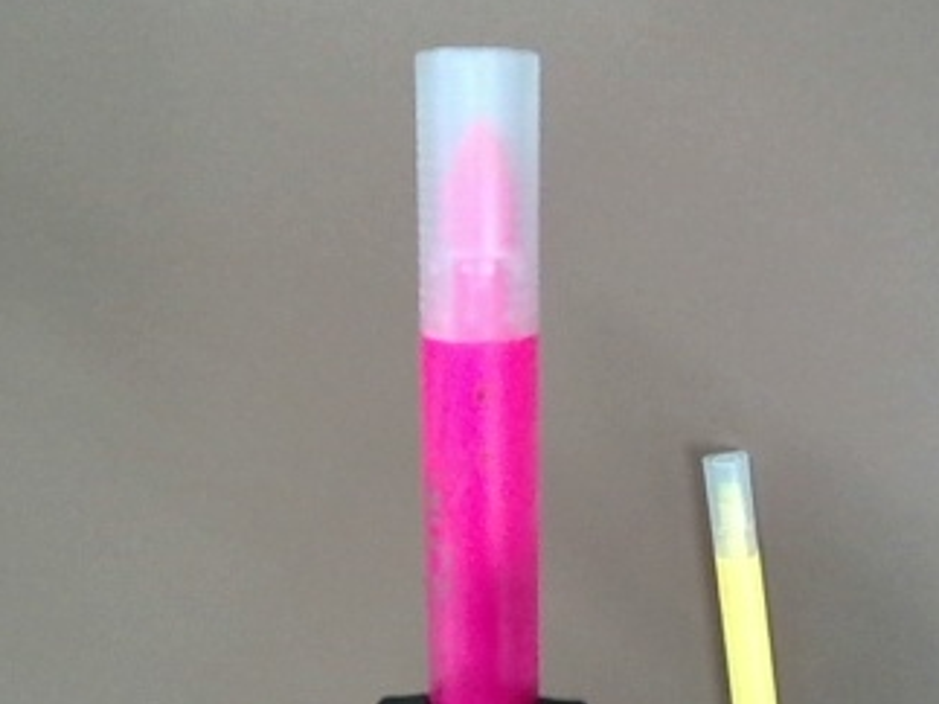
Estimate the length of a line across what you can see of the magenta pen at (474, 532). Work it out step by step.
Real span ≈ 1.5 cm
Edges: (425, 532), (539, 532)
Span in the image = 539 - 425 = 114 px
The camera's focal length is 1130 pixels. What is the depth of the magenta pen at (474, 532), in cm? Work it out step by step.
Depth = focal length * real span / span in the image = 1130 * 1.5 / 114 = 14.9 cm
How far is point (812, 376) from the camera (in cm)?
38.3
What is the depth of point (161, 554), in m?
0.402
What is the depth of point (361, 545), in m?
0.400
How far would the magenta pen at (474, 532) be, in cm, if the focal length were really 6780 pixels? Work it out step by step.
Depth = focal length * real span / span in the image = 6780 * 1.5 / 114 = 89.2 cm
